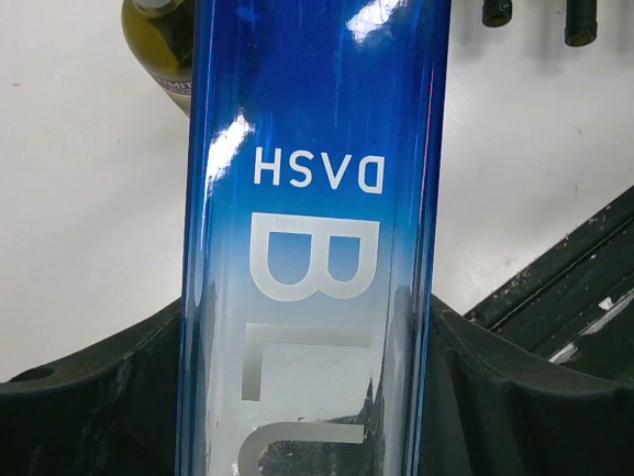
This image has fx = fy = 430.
Does the point at 35,300 lie farther from the camera than the point at 378,354? Return a boolean.

True

distance camera the point at 235,154
(in centimetres)

10.1 cm.

At what distance from the camera does the point at 208,413 appear? (in centimetres)

10.3 cm.

Depth to the point at 18,56, please. (in centimetres)

48.8 cm.

